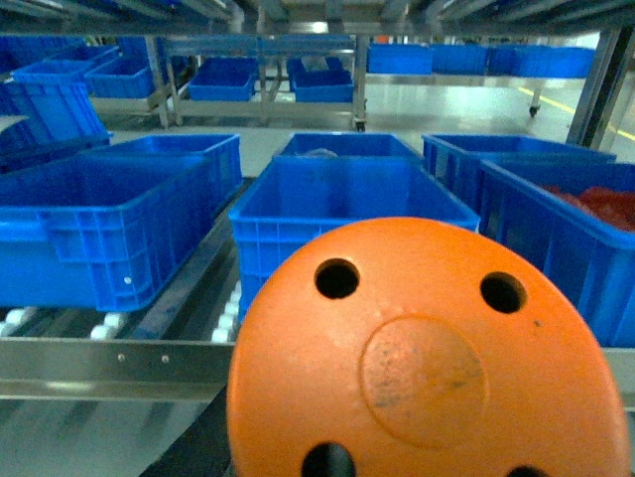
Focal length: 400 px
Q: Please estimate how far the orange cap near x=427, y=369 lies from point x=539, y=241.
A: 0.666 meters
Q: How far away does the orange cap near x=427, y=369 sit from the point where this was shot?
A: 0.070 meters
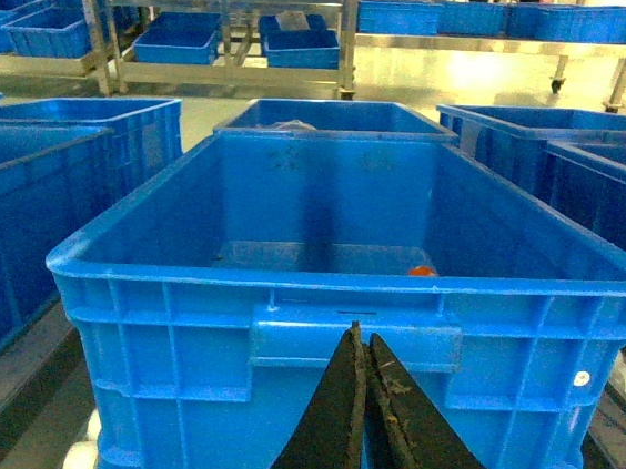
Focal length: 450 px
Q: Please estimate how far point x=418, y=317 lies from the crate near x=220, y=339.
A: 0.102 meters
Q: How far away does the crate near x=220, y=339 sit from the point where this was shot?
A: 0.231 meters
